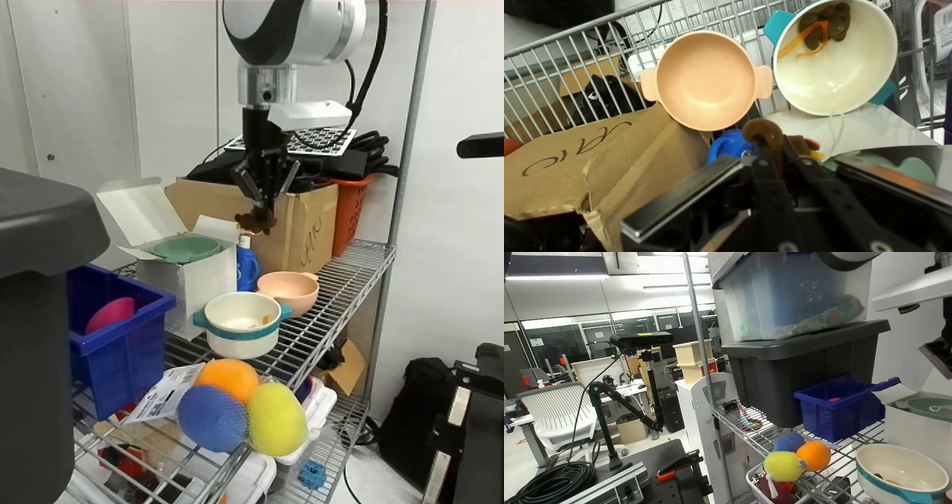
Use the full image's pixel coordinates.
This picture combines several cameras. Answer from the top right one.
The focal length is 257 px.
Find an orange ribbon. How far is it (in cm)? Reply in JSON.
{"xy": [796, 43], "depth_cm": 29.7}
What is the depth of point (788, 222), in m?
0.08
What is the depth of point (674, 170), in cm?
28.3
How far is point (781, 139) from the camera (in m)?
0.16
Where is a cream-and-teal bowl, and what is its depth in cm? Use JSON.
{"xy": [836, 77], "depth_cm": 31.8}
